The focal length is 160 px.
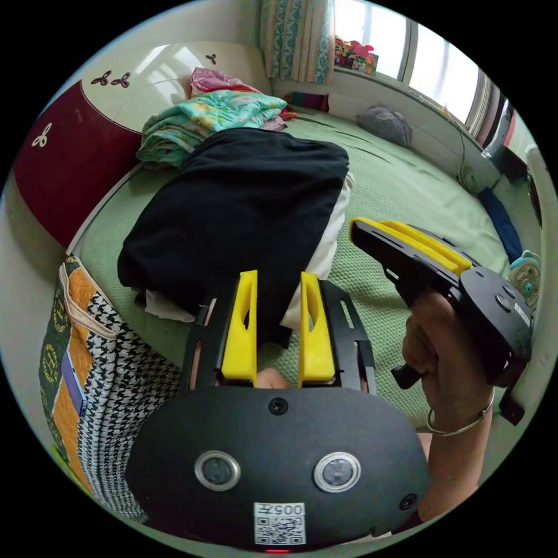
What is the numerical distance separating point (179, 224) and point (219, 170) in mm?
80

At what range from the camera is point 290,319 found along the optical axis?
167mm

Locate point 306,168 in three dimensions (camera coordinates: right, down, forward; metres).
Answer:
(0.032, -0.150, 0.181)

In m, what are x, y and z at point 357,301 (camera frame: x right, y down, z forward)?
(0.113, 0.027, 0.229)

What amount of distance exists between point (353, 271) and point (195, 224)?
224 mm

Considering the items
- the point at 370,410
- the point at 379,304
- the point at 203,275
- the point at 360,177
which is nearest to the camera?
the point at 370,410

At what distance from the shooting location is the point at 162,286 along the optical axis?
5.42 inches

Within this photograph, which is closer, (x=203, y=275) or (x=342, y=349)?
(x=342, y=349)

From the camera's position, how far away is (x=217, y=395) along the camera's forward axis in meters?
0.05

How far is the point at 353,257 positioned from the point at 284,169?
0.17m

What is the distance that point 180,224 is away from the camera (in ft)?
0.48

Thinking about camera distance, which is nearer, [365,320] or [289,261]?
[289,261]

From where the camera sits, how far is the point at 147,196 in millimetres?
327

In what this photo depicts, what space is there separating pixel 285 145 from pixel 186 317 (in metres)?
0.29

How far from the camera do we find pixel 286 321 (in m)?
0.17

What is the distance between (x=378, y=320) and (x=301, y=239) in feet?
0.57

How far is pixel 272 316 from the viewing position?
0.535 feet

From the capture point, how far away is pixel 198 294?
0.501 ft

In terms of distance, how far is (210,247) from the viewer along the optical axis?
6.06 inches

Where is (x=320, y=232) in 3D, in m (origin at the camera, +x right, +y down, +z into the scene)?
(0.045, -0.059, 0.180)

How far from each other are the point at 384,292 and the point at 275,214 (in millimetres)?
203

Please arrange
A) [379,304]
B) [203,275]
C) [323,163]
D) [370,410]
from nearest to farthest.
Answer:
[370,410] < [203,275] < [323,163] < [379,304]

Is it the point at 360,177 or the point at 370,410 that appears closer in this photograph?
the point at 370,410
